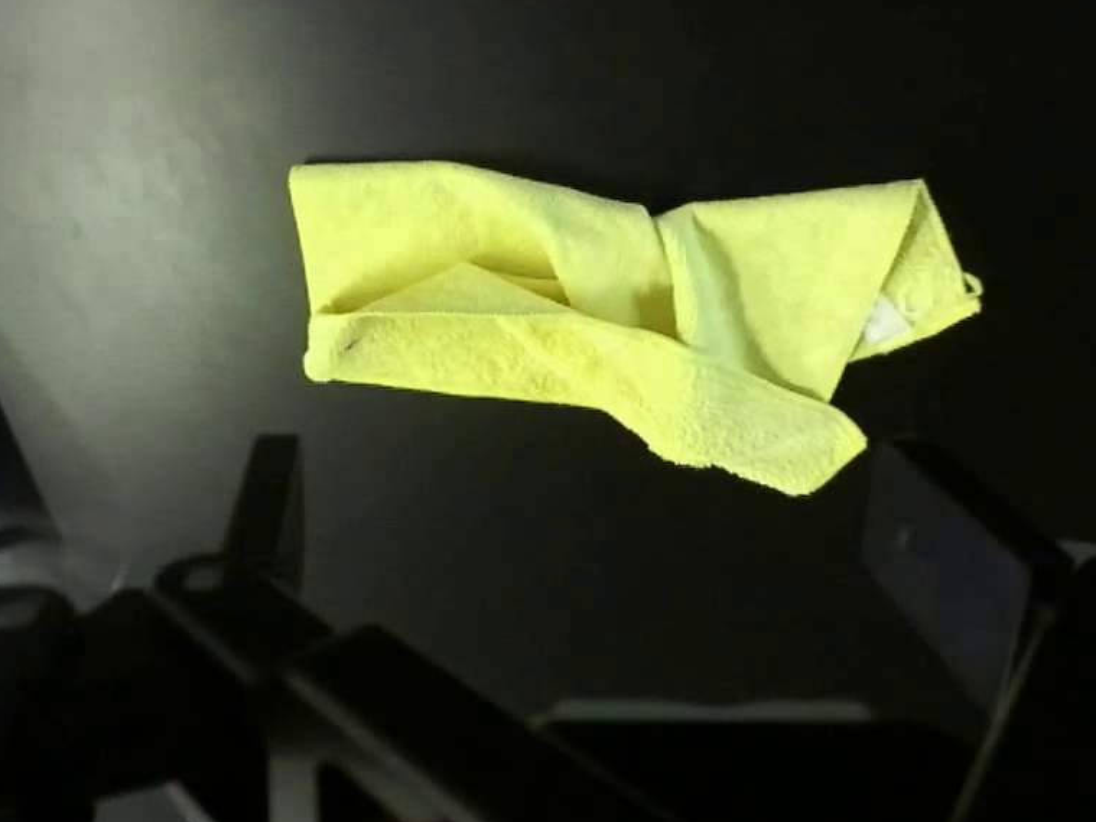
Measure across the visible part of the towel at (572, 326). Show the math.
Physical span ≈ 32.4 cm
Endpoints: (310, 316), (926, 340)
Span in pixels = sqrt((926 - 310)^2 + (340 - 316)^2) = 616 px
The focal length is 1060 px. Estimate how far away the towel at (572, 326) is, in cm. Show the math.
Distance = focal length * physical span / span in pixels = 1060 * 32.4 / 616 = 55.8 cm
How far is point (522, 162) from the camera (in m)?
0.559
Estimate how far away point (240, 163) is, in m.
0.606
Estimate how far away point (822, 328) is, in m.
0.536
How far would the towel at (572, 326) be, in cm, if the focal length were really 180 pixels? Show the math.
Distance = focal length * physical span / span in pixels = 180 * 32.4 / 616 = 9.5 cm
